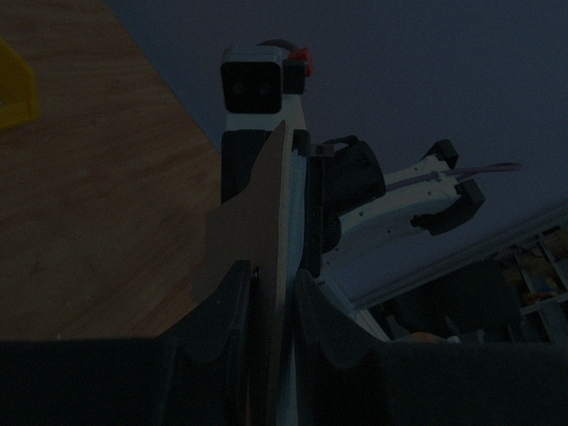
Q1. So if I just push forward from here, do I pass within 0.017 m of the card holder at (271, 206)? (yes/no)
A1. no

